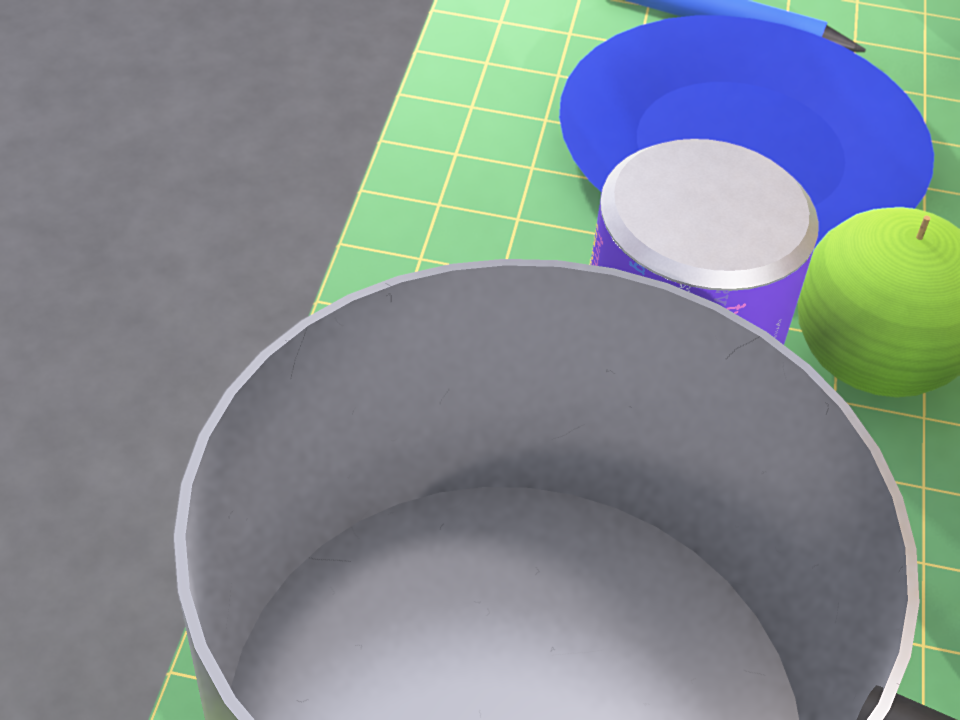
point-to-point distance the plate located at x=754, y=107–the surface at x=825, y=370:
16.4 cm
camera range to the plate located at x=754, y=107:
70.8 cm
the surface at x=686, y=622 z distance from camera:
51.3 cm
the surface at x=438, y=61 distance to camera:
72.4 cm
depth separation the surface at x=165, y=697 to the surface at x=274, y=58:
169.2 cm
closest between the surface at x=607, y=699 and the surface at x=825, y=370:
the surface at x=607, y=699
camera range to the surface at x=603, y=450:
52.5 cm
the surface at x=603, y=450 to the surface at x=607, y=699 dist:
8.7 cm
